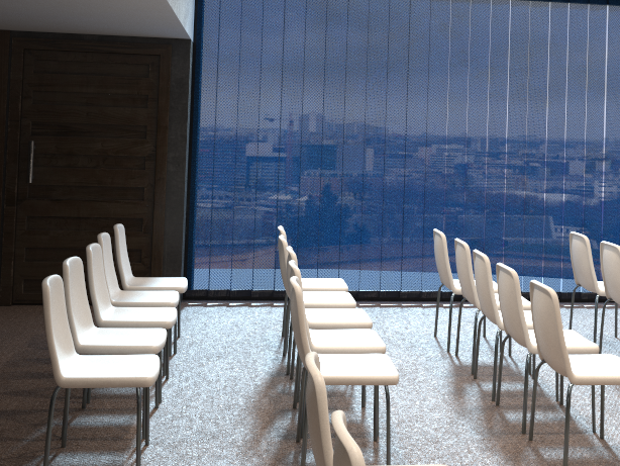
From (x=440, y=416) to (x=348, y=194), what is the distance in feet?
11.8

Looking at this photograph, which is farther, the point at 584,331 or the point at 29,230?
the point at 29,230

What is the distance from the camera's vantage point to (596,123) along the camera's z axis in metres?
8.73

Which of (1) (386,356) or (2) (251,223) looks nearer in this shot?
(1) (386,356)

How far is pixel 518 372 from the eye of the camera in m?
6.34

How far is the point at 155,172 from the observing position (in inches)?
326

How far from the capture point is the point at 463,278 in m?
6.35

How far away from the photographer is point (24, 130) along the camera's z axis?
8.15 meters

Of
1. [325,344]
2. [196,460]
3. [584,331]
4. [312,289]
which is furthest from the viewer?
[584,331]

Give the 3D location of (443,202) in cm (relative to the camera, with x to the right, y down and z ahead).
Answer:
(132, -30, 873)

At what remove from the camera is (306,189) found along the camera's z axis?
8584 mm

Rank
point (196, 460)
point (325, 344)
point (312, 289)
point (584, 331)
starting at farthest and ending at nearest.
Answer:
1. point (584, 331)
2. point (312, 289)
3. point (325, 344)
4. point (196, 460)

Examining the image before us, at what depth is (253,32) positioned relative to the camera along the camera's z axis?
27.5 feet

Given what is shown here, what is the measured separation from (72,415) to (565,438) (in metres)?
2.72

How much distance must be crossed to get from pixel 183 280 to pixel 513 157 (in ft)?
11.8

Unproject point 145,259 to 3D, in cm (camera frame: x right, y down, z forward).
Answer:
(-149, 22, 836)

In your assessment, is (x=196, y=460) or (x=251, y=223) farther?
(x=251, y=223)

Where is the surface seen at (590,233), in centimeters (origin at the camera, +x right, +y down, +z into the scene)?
(283, 1, 884)

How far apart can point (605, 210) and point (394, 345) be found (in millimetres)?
3081

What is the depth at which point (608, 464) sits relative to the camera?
4.62 m

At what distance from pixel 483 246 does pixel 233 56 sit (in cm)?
308

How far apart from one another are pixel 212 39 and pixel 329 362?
455cm

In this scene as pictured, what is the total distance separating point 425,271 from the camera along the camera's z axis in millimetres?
8755
